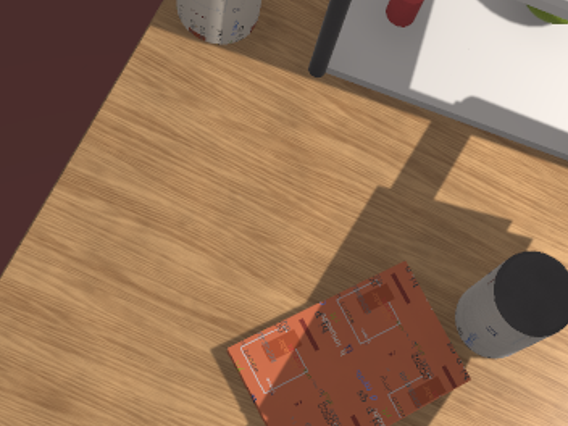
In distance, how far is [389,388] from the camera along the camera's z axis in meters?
0.76

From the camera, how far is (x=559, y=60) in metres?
0.90

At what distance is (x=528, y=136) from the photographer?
0.87m

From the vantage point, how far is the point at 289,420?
0.74 metres

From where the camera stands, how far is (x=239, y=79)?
855 millimetres

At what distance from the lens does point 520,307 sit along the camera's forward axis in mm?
698

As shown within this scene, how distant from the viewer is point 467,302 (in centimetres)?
77.1
